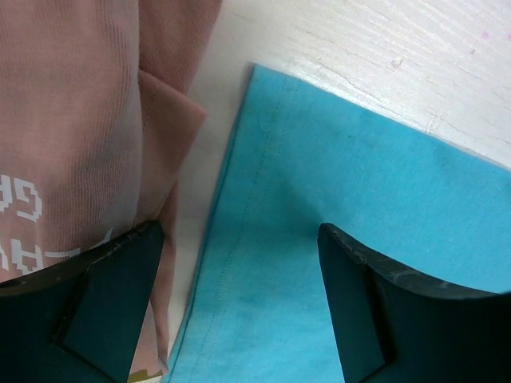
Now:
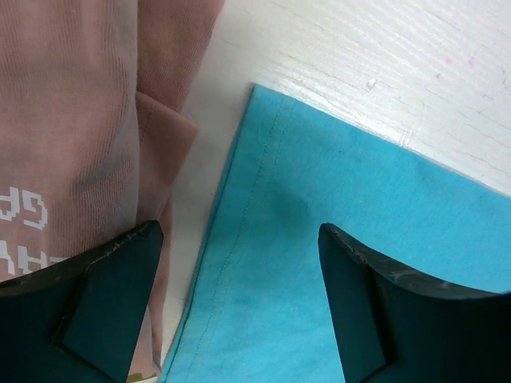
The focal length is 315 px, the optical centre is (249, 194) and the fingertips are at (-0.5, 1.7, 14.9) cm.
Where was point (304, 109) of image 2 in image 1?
[309, 91]
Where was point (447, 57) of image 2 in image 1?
[484, 30]
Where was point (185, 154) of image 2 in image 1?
[192, 139]
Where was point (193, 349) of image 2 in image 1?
[197, 350]
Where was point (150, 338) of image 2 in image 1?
[154, 337]
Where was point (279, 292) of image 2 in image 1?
[285, 290]
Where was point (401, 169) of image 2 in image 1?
[417, 154]
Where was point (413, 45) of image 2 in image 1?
[446, 18]
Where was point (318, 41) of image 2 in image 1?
[338, 14]
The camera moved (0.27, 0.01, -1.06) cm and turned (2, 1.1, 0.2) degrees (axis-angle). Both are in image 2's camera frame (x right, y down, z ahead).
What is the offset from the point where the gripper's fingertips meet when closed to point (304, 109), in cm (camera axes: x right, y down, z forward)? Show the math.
Same point in image 1: (309, 91)
Lens distortion: small
Corrected for the turn = (309, 91) rotated by (-2, -1.1, -0.2) degrees = (302, 103)
Shift in y = 103 − 109 = -6 px, too small to triangulate
Depth by eye ≈ 14.8 cm
Right of the camera = (x − centre x) × depth ÷ focal length = (304 − 249) × 14.8 ÷ 315 = 2.6 cm
Down from the camera = (y − centre y) × depth ÷ focal length = (109 − 194) × 14.8 ÷ 315 = -4.0 cm
From the fingertips = (right, down, depth) − fingertips = (2.6, -4.0, 14.8) − (-0.5, 1.7, 14.9) = (3.1, -5.7, -0.1) cm
Between the fingers? no
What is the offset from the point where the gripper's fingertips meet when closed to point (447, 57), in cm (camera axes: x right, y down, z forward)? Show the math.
Same point in image 1: (484, 30)
Lens distortion: small
Corrected for the turn = (484, 30) rotated by (-2, -1.1, -0.2) degrees = (470, 45)
Shift in x = 470 − 447 = 23 px
Pixels from centre = 470 − 249 = 221 px
Depth = (focal length × move right − pixels from centre × move ahead) ÷ shift = (315 × 0.27 − 221 × (-1.06)) ÷ 23 = (85.05 − (-234.26)) ÷ 23 = 319.31 ÷ 23 = 13.9 cm
Right of the camera ≈ 8.9 cm
Down from the camera ≈ -6.2 cm
From the fingertips = (right, down, depth) − fingertips = (8.9, -6.2, 13.9) − (-0.5, 1.7, 14.9) = (9.4, -7.9, -1.0) cm
Between the fingers? no
